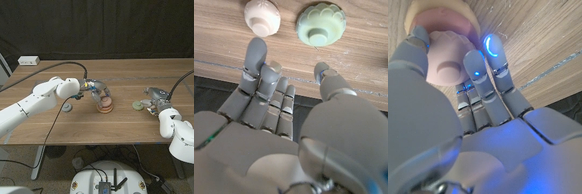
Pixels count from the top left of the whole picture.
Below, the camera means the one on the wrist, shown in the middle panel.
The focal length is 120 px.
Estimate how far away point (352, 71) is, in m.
0.29
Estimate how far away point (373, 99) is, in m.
0.49
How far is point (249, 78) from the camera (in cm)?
10.1
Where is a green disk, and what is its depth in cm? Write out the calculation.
Pixel: (321, 24)
Edges: (296, 24), (345, 24)
Size in pixels = 345 − 296 = 49 px
True size ≈ 6.1 cm
Depth = focal length × true size ÷ size in pixels = 120 × 6.1 ÷ 49 = 14.9 cm
